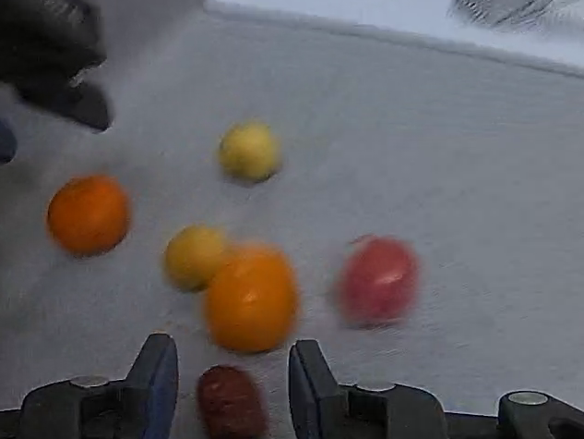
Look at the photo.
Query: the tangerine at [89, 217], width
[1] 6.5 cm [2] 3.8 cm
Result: [2] 3.8 cm
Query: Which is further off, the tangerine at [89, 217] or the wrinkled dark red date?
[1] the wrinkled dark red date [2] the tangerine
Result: [2] the tangerine
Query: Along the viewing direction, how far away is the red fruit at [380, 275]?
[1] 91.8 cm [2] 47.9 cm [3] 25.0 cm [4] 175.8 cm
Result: [3] 25.0 cm
